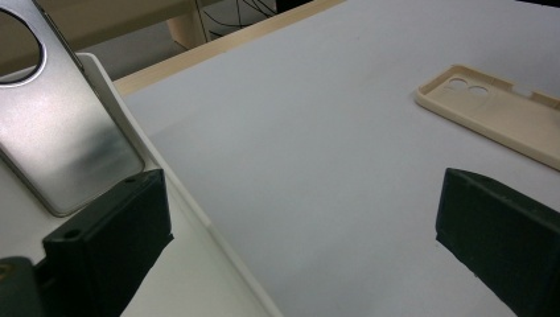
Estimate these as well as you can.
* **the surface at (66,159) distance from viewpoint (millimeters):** 223
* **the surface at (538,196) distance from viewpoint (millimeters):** 210
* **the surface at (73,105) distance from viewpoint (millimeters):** 222
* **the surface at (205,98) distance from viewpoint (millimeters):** 341
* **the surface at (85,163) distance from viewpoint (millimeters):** 230
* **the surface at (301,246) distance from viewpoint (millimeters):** 202
